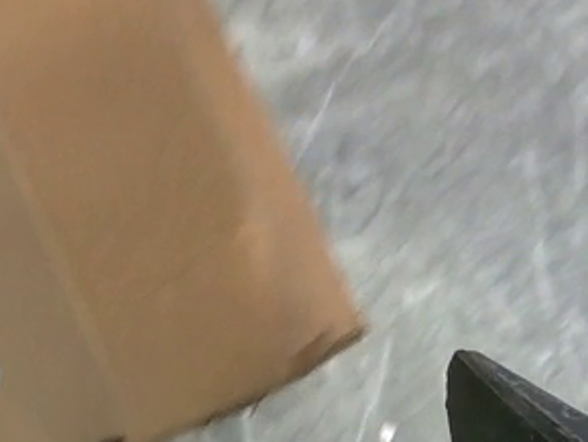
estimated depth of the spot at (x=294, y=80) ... 478 millimeters.
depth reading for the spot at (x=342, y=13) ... 515 millimeters.
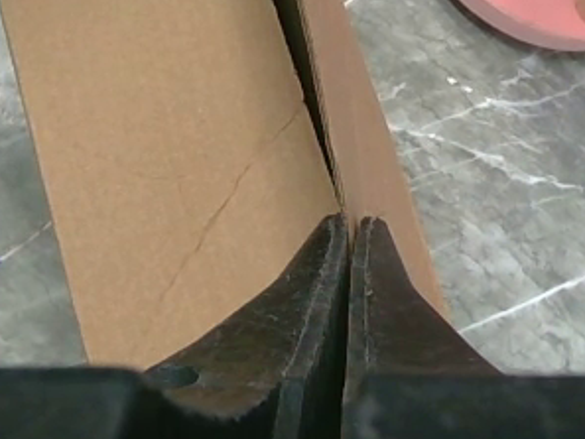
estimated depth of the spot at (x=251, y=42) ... 179 millimeters.
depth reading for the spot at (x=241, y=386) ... 75 millimeters.
